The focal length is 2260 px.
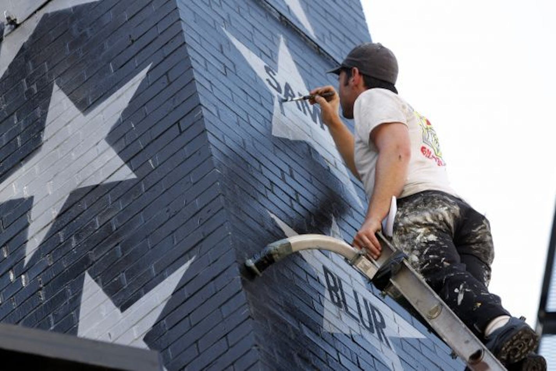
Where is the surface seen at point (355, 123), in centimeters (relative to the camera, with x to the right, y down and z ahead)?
(49, -39, 1428)

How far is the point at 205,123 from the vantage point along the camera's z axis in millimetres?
14414

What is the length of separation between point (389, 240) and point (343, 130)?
8.75 ft

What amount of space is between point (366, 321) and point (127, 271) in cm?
176

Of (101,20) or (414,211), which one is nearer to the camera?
(414,211)

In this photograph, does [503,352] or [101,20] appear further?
[101,20]

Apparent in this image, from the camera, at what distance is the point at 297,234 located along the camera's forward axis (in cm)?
1473

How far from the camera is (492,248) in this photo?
43.8ft

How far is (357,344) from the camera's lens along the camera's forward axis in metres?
14.3

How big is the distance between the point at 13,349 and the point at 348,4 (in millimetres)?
11812

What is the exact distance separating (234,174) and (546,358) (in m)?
2.98

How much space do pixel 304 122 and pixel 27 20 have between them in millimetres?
2313

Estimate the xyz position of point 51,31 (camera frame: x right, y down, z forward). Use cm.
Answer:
(-168, -114, 1678)

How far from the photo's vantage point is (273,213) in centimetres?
1454

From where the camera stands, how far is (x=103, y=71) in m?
15.8

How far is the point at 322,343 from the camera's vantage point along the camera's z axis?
13.7 meters

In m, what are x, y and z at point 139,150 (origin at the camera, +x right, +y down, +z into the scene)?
(-0.91, -0.23, 14.81)

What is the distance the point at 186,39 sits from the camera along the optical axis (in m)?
15.3

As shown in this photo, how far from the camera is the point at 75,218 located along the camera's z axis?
14.9m

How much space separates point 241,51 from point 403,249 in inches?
142
